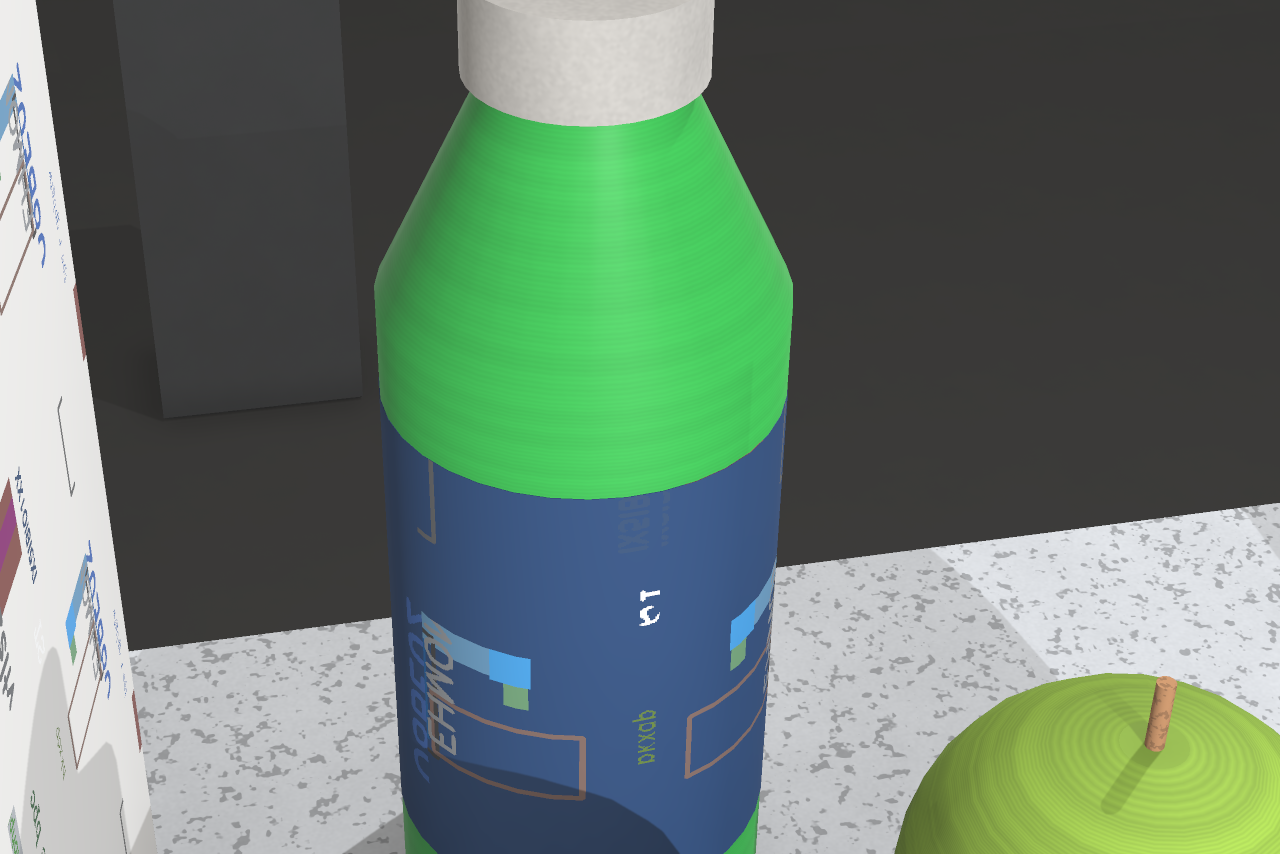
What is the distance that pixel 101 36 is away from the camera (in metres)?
2.502

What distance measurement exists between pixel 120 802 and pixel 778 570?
5.54 inches

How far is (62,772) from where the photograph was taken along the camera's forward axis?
0.875 ft

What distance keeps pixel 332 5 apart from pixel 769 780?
4.723ft

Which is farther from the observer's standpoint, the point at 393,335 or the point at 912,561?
the point at 912,561

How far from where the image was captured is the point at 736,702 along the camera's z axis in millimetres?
307

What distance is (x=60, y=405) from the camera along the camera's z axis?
0.265m

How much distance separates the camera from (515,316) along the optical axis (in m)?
0.266

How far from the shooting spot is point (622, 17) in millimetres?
252

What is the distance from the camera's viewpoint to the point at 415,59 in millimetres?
2470

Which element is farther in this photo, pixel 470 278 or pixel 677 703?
pixel 677 703

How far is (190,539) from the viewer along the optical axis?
5.826 feet

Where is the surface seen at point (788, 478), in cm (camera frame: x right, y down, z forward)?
(12.1, 4.2, 185.6)

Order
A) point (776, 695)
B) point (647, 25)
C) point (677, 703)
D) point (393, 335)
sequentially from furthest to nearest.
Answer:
point (776, 695), point (677, 703), point (393, 335), point (647, 25)

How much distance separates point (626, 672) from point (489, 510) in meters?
0.030

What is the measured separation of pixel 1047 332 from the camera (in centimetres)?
204.5

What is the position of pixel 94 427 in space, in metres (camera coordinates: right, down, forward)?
(-0.068, 0.000, 0.284)

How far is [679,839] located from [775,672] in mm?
72

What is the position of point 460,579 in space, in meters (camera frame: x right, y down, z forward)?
(-0.023, 0.019, 0.288)

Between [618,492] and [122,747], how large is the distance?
7.9 cm

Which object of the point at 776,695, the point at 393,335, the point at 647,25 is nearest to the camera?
the point at 647,25

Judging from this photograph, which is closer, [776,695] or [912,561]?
[776,695]

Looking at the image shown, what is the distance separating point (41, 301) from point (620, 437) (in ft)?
0.223
